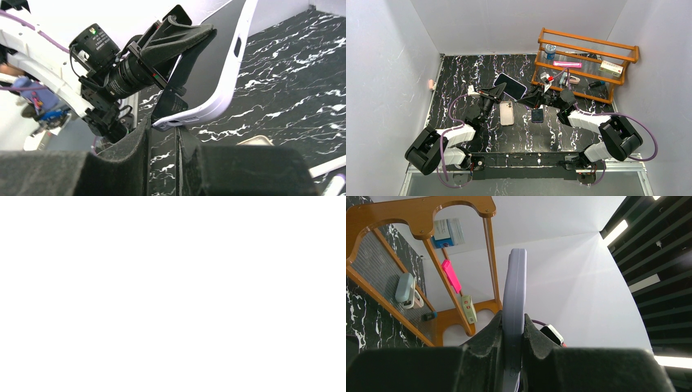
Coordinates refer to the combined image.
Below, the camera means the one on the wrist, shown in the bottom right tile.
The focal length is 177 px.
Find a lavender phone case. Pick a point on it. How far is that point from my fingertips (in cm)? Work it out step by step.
Where the fingertips would meet: at (512, 316), depth ~ 14.9 cm
Lavender phone case: at (514, 290), depth ~ 10.6 cm
Ahead = object depth - fingertip depth = 10.6 - 14.9 = -4.3 cm
Right of the fingertips ~ 0.1 cm
Down from the fingertips ~ -2.1 cm
Total distance = sqrt(ahead**2 + right**2 + down**2) = sqrt((-4.3)**2 + 0.1**2 + (-2.1)**2) = 4.8 cm
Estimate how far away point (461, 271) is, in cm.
85.6
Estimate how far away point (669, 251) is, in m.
1.865
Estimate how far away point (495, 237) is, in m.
0.835
